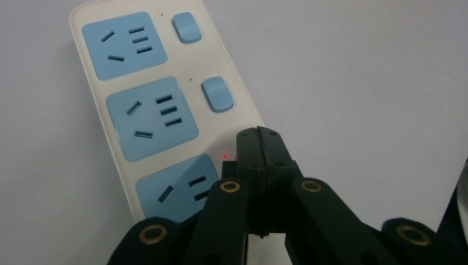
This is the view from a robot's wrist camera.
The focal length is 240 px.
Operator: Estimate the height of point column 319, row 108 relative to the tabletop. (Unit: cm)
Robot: 0.0 cm
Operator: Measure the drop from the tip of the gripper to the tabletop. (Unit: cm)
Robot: 3.1 cm
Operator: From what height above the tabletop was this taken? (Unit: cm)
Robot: 13.9 cm
